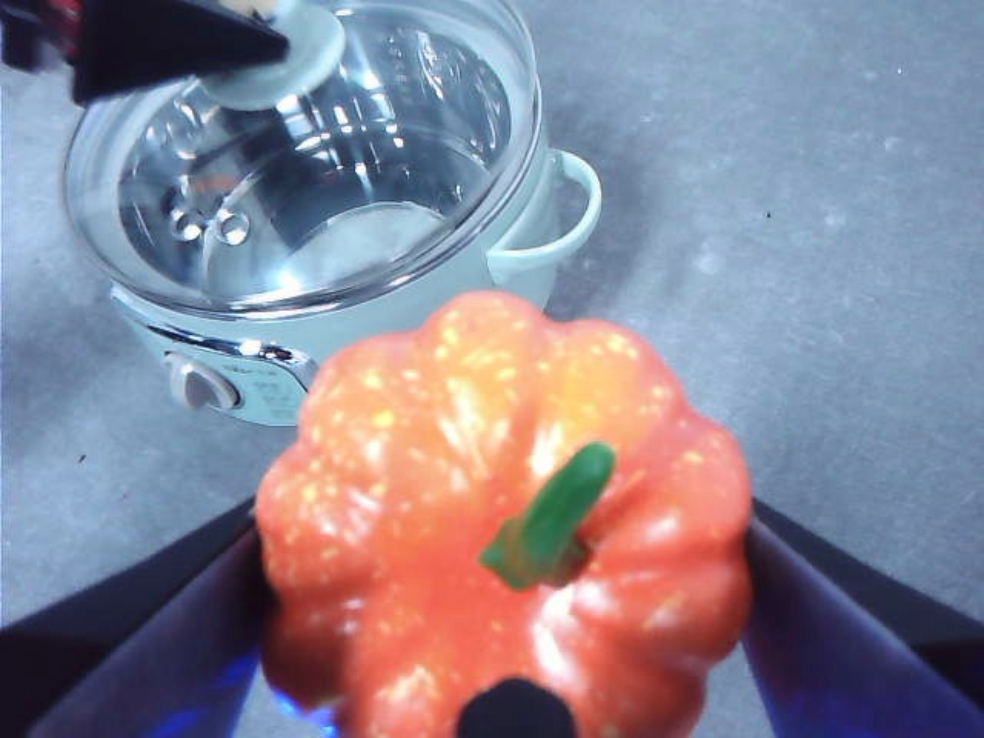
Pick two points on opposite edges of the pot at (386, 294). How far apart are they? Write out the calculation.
Actual span ~ 23.2 cm
Opposite edges: (111, 292), (540, 89)
Apparent span = sqrt((540 - 111)**2 + (292 - 89)**2) = 475 px
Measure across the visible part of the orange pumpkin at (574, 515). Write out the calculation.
Actual span ~ 6.6 cm
Opposite edges: (257, 515), (749, 515)
Apparent span = 749 - 257 = 492 px
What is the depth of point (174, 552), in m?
0.083
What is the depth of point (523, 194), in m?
0.329
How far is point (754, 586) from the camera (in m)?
0.096
